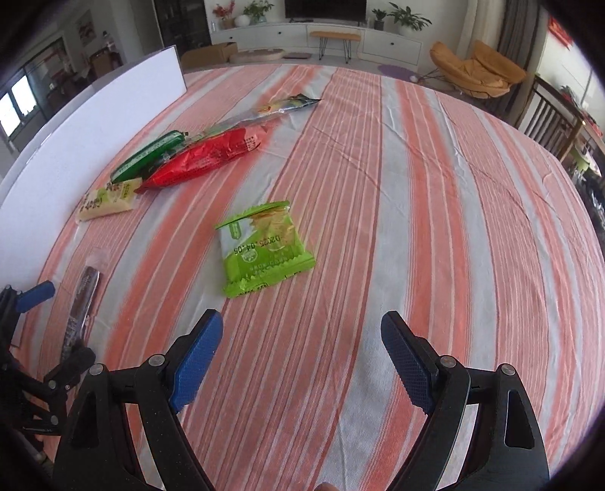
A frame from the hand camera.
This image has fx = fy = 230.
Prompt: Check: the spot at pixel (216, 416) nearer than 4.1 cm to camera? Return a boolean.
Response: False

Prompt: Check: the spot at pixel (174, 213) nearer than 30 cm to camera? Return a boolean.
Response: True

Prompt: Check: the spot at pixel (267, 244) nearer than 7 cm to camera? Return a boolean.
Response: False

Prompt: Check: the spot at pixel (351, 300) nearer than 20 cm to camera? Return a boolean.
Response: True

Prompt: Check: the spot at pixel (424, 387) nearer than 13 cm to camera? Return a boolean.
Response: True

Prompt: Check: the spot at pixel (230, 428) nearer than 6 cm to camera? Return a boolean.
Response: False

